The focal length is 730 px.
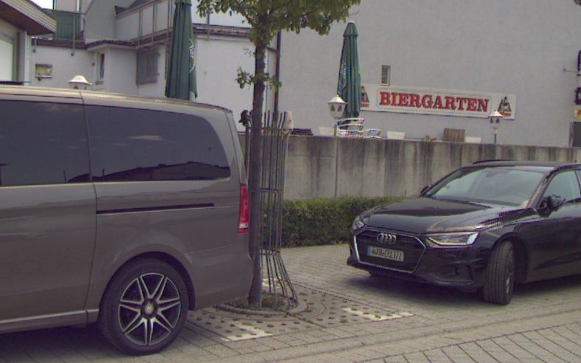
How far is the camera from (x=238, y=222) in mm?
6126

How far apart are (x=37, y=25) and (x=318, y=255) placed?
6.29 meters

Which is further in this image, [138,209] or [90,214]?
[138,209]

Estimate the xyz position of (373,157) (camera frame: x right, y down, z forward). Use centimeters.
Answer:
(148, -43, 1382)

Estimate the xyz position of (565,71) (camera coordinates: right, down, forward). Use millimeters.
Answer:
(8984, -3509, 25520)

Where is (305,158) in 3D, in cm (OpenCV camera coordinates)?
(23, -38, 1272)

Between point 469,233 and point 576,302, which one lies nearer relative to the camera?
point 469,233

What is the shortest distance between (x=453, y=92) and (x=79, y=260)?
65.6ft

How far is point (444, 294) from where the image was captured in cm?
802

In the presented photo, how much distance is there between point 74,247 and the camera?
16.2ft

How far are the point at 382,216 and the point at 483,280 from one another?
46.3 inches

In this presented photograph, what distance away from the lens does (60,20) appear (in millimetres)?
23178

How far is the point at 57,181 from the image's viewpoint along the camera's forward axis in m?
4.79

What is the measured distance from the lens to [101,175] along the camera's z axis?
494 centimetres

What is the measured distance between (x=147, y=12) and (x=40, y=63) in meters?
4.53

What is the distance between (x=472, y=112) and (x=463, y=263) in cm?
1713

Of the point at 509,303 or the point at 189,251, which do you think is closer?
the point at 189,251

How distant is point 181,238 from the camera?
5.47 meters

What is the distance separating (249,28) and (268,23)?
0.19 metres

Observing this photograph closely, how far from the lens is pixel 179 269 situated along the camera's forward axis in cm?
553

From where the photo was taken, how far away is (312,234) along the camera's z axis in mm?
11765

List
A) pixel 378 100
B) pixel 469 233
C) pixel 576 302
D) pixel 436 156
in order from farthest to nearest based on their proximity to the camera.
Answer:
1. pixel 378 100
2. pixel 436 156
3. pixel 576 302
4. pixel 469 233

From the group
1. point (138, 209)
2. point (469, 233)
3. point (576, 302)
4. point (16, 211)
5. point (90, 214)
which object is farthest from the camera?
point (576, 302)
